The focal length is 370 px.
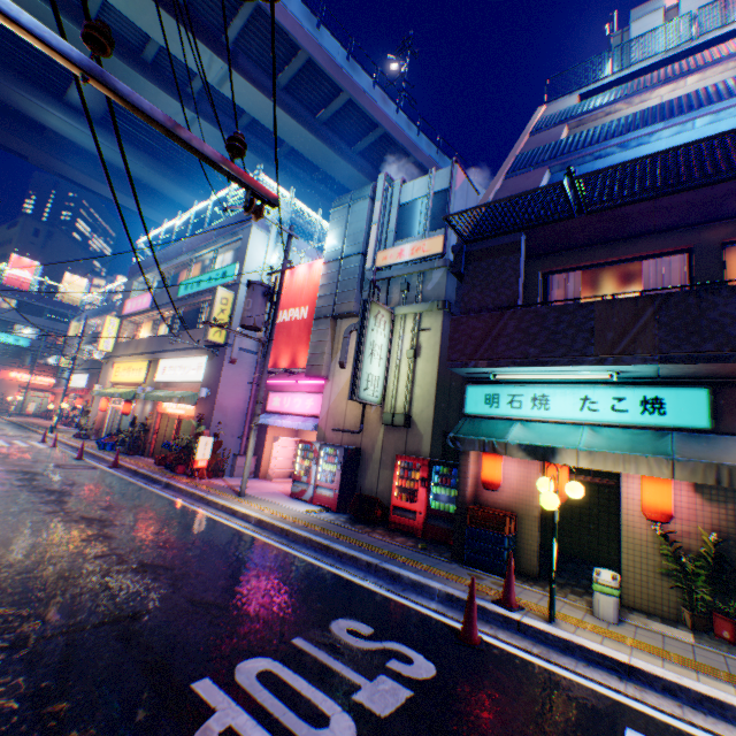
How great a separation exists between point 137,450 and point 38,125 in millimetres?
33673

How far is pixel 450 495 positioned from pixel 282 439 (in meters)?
10.3

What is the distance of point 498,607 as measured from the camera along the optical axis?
5.98 meters

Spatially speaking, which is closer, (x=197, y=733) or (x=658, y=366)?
(x=197, y=733)

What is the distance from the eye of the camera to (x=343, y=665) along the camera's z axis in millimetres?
4297

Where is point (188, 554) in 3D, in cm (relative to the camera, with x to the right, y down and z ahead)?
(-346, 359, 707)

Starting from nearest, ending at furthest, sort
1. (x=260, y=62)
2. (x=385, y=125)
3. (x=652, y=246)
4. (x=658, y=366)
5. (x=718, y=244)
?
(x=658, y=366) < (x=718, y=244) < (x=652, y=246) < (x=260, y=62) < (x=385, y=125)

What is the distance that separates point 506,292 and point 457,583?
5905 millimetres

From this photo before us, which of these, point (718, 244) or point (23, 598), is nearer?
point (23, 598)

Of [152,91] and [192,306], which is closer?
[192,306]

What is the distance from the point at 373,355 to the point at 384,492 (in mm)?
4465

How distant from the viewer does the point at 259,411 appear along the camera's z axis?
12742 millimetres

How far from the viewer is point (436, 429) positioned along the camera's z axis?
11.7 metres

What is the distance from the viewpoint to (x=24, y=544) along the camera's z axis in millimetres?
6543

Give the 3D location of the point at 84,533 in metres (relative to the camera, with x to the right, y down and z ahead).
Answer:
(-5.79, 3.37, 7.51)

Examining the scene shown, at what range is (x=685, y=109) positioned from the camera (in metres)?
8.64

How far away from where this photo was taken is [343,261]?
15094mm

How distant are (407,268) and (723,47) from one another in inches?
428

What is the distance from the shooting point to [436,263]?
483 inches

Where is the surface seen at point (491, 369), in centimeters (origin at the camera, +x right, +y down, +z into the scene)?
(264, 4, 787)

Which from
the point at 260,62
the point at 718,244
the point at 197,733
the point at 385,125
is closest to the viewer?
the point at 197,733

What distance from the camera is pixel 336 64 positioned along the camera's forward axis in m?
23.7

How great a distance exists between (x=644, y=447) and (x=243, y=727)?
691 cm
